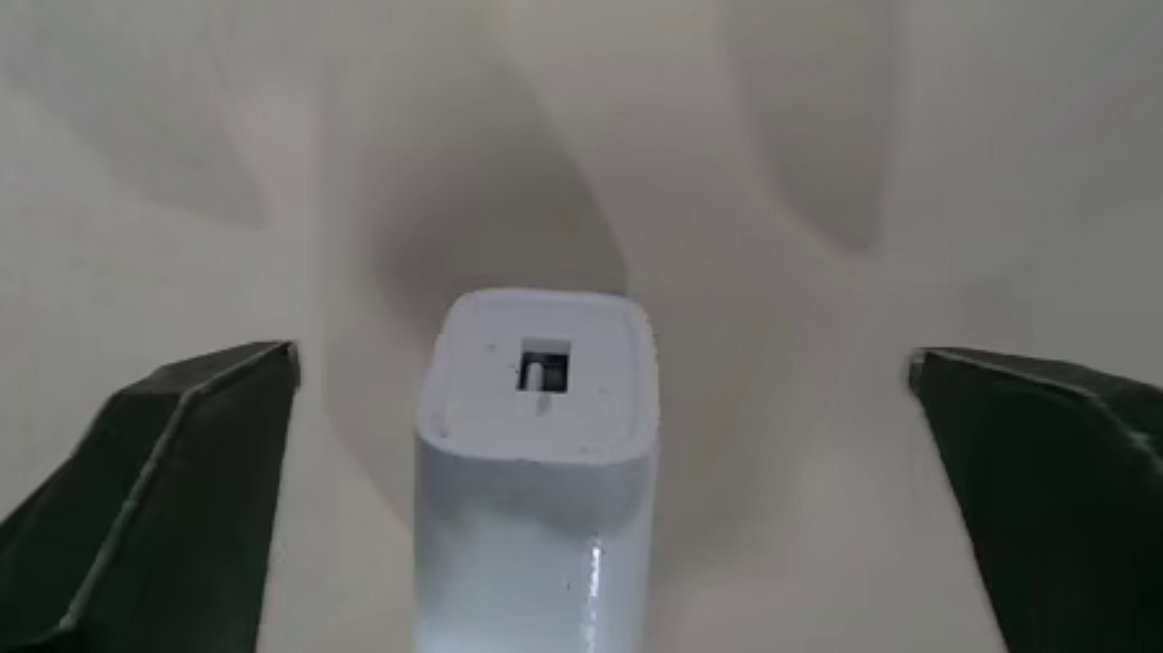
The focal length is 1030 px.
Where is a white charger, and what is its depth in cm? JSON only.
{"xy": [540, 395], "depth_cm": 9.6}
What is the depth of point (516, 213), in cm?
12.3
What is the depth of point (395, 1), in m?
0.114
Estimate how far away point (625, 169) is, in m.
0.120
